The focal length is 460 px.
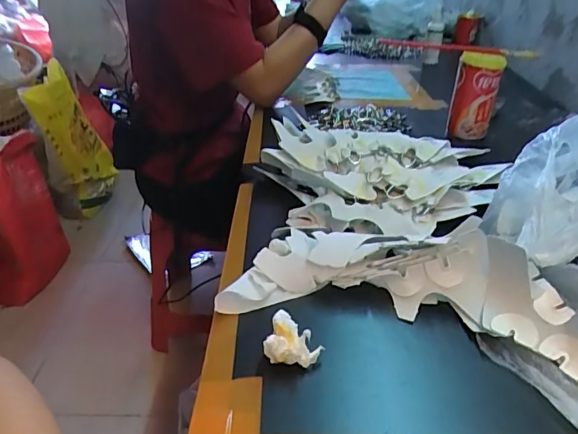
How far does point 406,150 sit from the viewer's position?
55.9 centimetres

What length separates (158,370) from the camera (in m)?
1.263

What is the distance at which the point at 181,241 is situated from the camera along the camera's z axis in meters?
1.052

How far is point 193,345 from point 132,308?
0.858 feet

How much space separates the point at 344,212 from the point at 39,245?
133.8 cm

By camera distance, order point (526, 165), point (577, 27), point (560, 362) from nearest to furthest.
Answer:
point (560, 362) → point (526, 165) → point (577, 27)

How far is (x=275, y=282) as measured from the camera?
442mm

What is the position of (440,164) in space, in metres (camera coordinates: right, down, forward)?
(0.183, -0.064, 0.556)

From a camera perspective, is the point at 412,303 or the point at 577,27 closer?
the point at 412,303

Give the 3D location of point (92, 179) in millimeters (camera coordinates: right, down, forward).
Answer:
(-743, -141, 1742)

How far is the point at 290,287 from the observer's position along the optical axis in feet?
1.433

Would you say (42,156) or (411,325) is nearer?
(411,325)

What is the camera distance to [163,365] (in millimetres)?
1274

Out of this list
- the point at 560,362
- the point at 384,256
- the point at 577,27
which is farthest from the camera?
the point at 577,27

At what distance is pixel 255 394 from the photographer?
0.343 m

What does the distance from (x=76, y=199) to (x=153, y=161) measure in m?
0.888

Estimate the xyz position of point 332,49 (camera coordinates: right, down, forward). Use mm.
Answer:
(113, -430, 1182)

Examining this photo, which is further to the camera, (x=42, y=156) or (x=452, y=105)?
(x=42, y=156)

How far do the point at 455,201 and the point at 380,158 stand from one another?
10.1 cm

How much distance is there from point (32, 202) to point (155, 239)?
0.590 meters

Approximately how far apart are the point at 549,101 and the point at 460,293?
0.680 m

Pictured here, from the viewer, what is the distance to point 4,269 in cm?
132.0

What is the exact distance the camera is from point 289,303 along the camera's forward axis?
0.426 m
